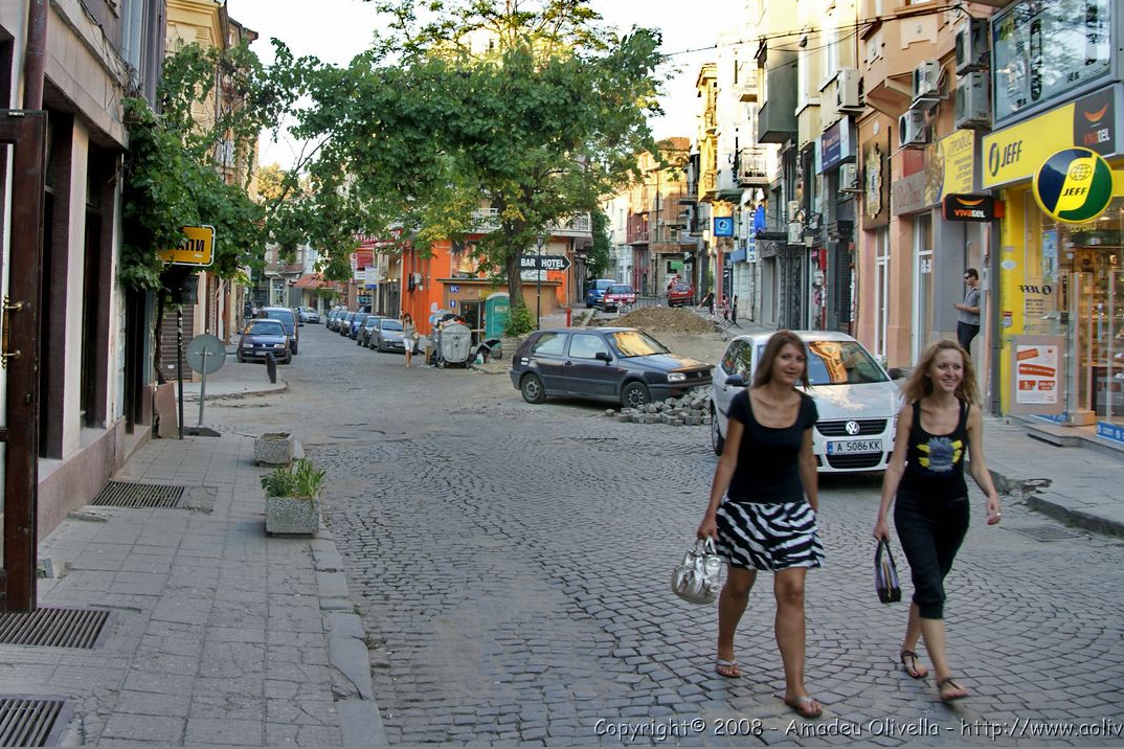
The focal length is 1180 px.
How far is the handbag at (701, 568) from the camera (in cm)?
542.0
